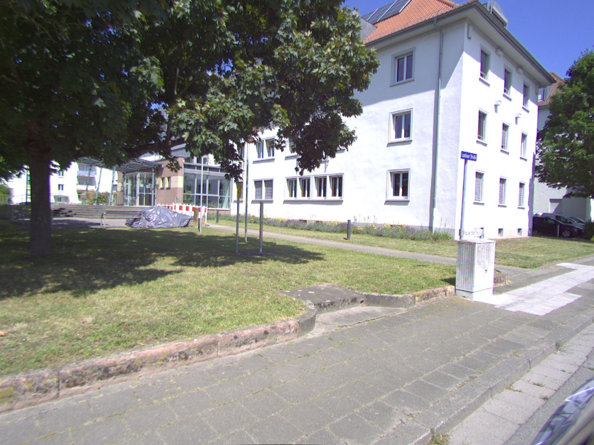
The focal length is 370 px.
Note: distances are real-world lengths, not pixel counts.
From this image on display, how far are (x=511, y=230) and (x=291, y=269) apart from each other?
2004 cm

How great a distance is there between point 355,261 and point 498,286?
2.94m

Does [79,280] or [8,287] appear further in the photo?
[79,280]

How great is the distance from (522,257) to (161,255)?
10959 millimetres

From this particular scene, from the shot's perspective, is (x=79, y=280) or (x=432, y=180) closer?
(x=79, y=280)

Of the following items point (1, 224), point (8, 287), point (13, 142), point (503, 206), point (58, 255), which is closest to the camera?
point (8, 287)

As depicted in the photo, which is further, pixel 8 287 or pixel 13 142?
pixel 13 142

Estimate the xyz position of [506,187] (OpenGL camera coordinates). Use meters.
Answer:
(12.14, 1.97, -21.95)

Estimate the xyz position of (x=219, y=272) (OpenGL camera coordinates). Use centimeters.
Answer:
(-138, -86, -654)

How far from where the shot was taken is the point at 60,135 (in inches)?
225

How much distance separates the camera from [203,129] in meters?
5.95

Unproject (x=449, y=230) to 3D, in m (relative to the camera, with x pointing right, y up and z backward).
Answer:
(6.94, -0.36, -17.14)

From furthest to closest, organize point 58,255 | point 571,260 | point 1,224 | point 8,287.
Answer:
point 1,224 > point 571,260 > point 58,255 > point 8,287

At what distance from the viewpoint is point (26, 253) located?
8.81 m

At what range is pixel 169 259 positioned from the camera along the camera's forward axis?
8167 millimetres

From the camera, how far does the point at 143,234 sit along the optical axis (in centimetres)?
1450

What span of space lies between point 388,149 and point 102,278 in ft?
56.0

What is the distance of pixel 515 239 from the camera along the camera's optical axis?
1941cm

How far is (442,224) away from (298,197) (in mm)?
10149

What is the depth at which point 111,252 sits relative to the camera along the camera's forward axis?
967cm

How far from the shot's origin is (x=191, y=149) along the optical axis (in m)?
6.00

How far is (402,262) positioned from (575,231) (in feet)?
87.1

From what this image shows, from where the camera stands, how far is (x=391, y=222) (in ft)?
65.7
